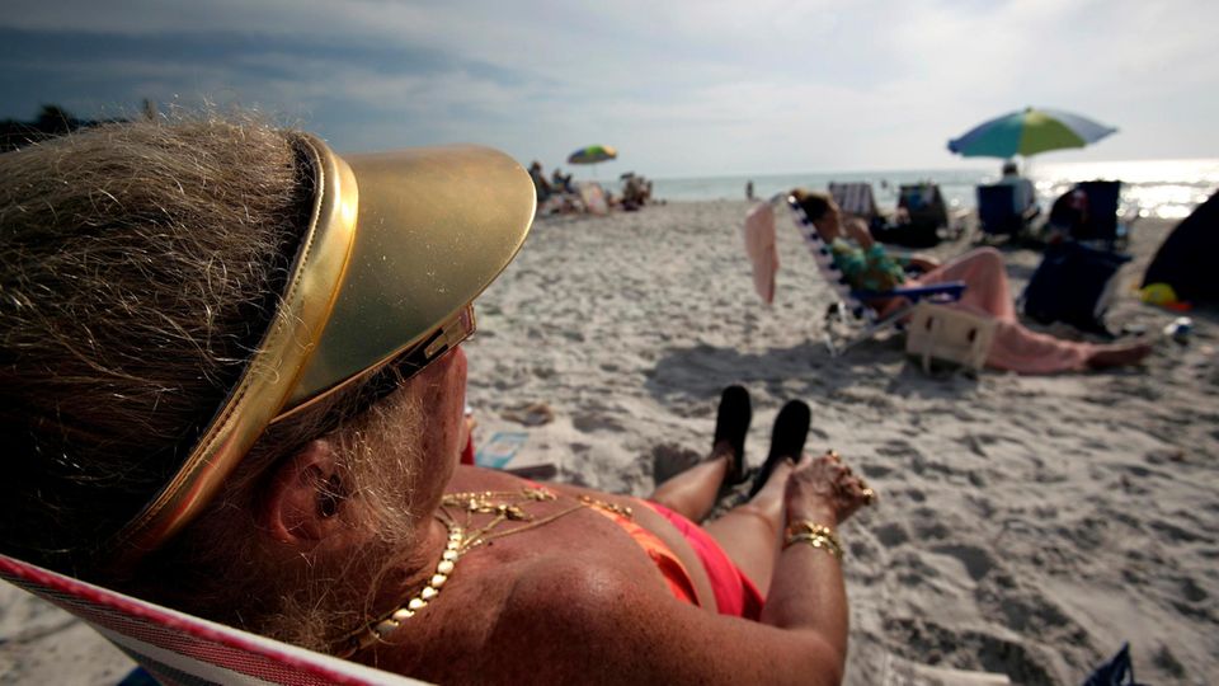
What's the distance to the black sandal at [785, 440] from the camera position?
Roughly 176.0 cm
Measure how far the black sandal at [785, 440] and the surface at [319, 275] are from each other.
Roughly 133.7 cm
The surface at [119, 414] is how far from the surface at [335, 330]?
Roughly 22.3 cm
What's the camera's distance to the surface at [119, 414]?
Roughly 68.3 cm
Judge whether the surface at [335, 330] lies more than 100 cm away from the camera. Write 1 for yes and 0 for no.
0
